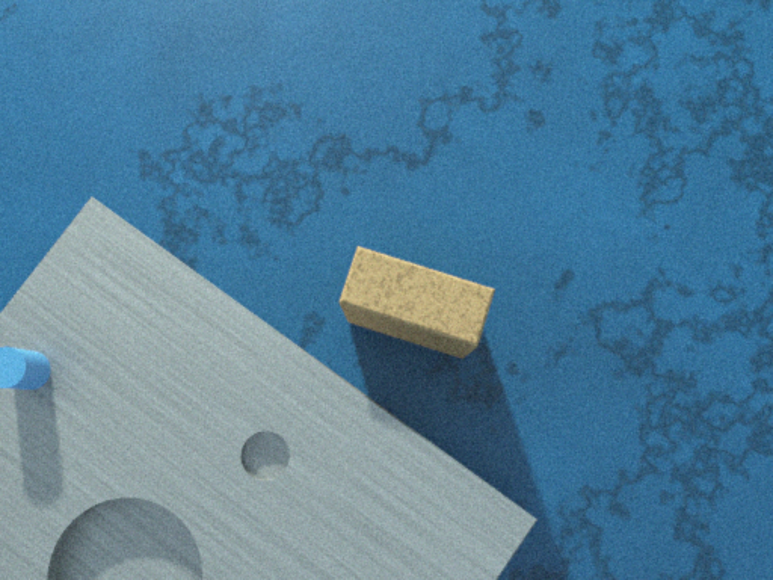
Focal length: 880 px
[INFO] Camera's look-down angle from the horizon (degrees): 82°
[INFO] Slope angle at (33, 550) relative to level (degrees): 0°
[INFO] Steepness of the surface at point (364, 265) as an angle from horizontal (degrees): 0°
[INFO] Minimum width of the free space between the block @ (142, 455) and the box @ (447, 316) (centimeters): 1.7 centimetres
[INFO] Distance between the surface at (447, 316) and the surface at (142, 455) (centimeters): 10.0 centimetres
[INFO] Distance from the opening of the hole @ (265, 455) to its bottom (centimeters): 0.6 centimetres
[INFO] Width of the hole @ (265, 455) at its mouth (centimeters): 1.5 centimetres
